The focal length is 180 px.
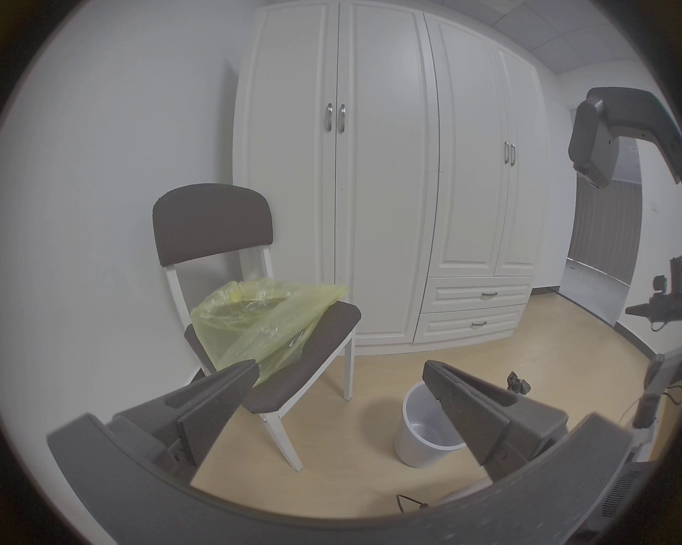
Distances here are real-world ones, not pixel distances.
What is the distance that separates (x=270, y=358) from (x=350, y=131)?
0.72 m

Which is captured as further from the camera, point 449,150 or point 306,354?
point 449,150

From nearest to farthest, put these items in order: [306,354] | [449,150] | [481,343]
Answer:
[306,354] < [449,150] < [481,343]

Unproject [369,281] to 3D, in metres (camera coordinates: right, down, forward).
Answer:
(0.118, 0.036, 0.755)

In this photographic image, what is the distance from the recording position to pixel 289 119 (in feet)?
1.74

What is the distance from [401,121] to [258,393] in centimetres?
88.4

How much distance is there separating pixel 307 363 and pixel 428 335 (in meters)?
0.76

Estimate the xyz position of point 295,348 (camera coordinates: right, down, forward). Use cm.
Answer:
(-8.7, 14.5, 33.0)

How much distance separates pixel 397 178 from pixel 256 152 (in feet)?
1.74

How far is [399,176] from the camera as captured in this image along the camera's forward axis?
614 mm

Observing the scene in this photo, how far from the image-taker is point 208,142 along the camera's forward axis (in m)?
0.56

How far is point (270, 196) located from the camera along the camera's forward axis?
2.056ft

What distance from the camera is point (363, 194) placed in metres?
0.64

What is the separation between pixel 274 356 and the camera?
0.30 m

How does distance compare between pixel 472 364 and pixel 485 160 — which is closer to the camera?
pixel 485 160

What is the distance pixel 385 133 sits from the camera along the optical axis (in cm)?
55.7

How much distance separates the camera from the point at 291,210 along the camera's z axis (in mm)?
647

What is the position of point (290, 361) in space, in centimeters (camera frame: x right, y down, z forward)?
(-9.2, 16.3, 31.0)

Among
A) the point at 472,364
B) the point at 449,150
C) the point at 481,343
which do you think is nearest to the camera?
the point at 449,150

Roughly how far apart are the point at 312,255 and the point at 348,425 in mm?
660

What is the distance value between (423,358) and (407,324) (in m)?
0.24

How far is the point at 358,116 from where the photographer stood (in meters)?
0.53

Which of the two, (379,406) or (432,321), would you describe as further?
(432,321)
